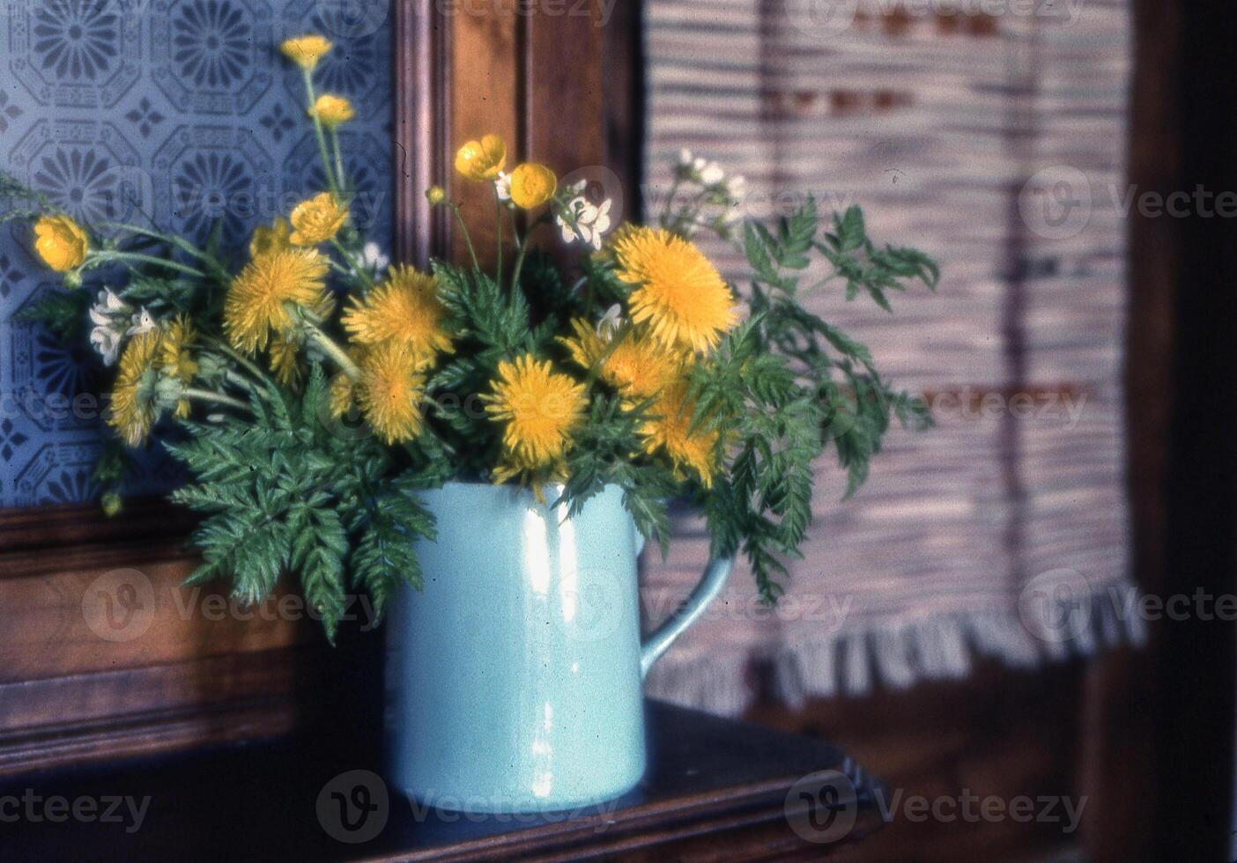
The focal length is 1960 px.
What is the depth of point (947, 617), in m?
1.23
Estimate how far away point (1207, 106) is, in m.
1.32
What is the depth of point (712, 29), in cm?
111.1
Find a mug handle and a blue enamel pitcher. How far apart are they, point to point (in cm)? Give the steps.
Mug handle: at (685, 614), depth ~ 89.5 cm
Blue enamel pitcher: at (524, 654), depth ~ 82.3 cm
Offset across the image ~ 7.0 cm
Depth offset = 89.5 - 82.3 = 7.2 cm
Distance = sqrt(offset across the image**2 + depth offset**2) = sqrt(7.0**2 + 7.2**2) = 10.0 cm
